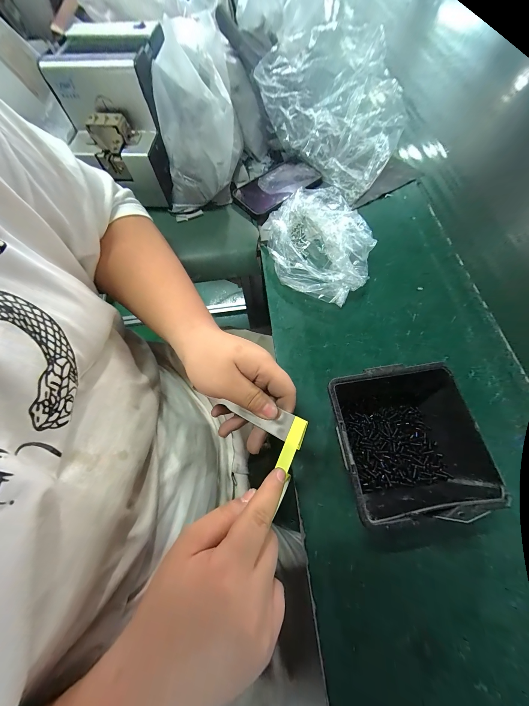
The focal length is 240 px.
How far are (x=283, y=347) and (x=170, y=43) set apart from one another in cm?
35.4

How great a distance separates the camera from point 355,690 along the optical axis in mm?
188

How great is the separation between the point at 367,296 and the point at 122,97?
422 millimetres

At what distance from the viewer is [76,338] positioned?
18.5cm

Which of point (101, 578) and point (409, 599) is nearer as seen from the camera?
point (101, 578)

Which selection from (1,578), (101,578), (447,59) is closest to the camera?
(1,578)

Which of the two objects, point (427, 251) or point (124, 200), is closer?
point (124, 200)

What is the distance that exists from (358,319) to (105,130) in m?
0.43

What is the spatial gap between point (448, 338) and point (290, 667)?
1.465 ft

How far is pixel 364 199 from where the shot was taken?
1.297 ft

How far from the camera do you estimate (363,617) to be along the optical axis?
20.6 centimetres

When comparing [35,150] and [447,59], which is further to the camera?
[447,59]

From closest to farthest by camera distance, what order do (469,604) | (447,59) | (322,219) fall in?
(469,604) → (322,219) → (447,59)

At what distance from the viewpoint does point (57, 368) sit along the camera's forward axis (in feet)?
0.55

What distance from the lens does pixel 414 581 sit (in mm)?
215

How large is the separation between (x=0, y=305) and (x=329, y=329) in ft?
0.98

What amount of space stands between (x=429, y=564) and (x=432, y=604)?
2.9 centimetres

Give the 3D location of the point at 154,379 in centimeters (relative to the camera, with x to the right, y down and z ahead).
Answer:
(-13.1, 3.2, 28.1)

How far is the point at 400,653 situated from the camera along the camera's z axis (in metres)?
0.20

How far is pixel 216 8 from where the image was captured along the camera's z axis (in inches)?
16.07

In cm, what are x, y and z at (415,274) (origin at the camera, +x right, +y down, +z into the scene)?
(21.5, -11.2, 33.6)

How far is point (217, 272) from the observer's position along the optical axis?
1.192ft

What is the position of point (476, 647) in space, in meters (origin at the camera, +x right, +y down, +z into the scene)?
(0.177, 0.245, 0.197)
